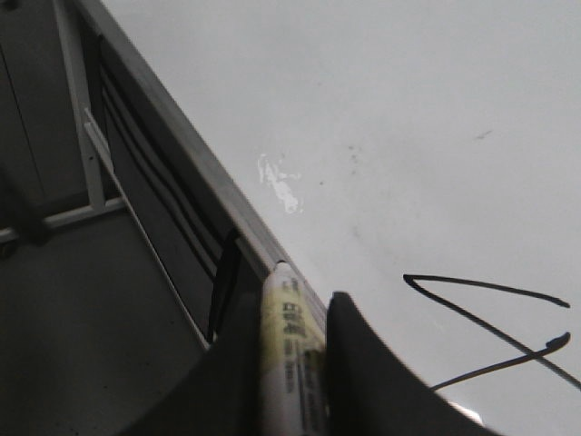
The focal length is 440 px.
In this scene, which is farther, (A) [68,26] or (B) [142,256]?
(B) [142,256]

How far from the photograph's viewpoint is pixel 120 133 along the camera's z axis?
69.1 centimetres

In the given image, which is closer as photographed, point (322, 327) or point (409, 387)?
point (409, 387)

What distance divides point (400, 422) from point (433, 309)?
22.2cm

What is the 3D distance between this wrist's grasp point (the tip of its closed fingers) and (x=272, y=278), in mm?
21

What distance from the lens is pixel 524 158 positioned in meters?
0.271

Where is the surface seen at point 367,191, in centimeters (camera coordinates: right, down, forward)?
(5.0, -1.2, 30.6)

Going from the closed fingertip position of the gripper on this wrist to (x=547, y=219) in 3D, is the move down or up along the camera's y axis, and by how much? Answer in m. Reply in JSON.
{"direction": "up", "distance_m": 0.025}

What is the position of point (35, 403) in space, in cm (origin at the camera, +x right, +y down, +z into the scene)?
(-56.1, 42.4, 97.1)

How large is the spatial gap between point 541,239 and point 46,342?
1125 mm

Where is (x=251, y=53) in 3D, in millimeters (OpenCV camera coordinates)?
(-36, -131, 377)

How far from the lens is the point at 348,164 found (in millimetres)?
316

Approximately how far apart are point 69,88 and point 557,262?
0.948m

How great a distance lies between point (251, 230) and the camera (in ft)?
1.101

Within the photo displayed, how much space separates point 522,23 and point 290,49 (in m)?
0.168

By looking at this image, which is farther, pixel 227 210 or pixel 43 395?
pixel 43 395

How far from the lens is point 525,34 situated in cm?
28.7

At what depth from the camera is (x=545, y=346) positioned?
9.62 inches

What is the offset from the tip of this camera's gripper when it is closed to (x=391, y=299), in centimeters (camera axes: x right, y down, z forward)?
(6.1, 2.6, 16.5)

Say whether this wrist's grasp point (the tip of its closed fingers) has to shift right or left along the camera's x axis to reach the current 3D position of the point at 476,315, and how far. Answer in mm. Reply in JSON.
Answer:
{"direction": "right", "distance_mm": 106}

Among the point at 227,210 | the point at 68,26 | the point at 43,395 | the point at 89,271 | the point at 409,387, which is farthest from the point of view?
the point at 89,271

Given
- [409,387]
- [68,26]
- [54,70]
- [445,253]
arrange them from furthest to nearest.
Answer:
[54,70] > [68,26] > [445,253] > [409,387]

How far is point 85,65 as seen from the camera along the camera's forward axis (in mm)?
859

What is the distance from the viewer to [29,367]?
3.338 ft

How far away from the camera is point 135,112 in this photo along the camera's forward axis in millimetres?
600

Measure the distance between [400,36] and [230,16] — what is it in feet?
0.525

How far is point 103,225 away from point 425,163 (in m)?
1.190
